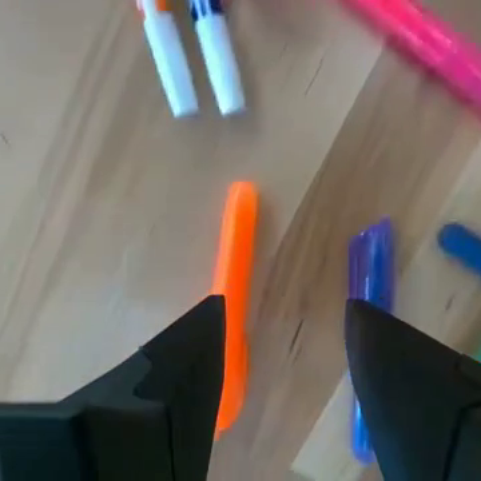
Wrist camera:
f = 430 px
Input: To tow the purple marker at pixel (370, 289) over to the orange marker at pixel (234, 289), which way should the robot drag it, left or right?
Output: Left
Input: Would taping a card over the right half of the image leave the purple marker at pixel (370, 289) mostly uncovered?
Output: No
